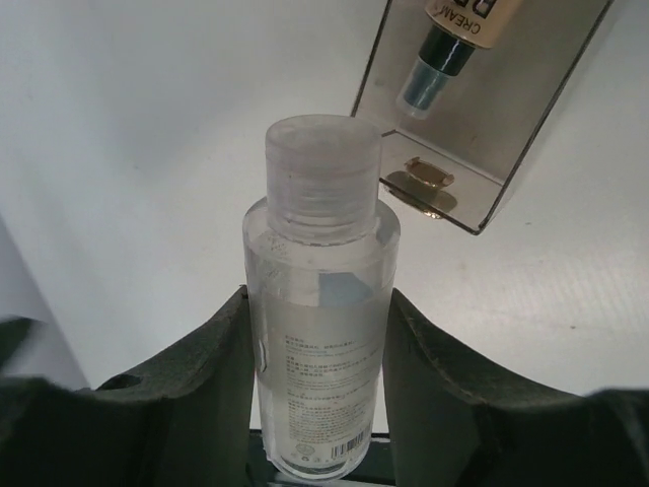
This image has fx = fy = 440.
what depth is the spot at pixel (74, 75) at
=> Roughly 0.438m.
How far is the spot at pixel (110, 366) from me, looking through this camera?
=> Roughly 0.640m.
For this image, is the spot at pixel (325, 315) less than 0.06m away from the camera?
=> No.
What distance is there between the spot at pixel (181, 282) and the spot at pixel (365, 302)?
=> Roughly 0.379m.
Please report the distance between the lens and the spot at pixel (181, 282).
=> Roughly 0.455m.
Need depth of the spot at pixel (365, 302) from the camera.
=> Roughly 0.112m.
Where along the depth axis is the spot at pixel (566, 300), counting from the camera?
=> Roughly 0.241m.
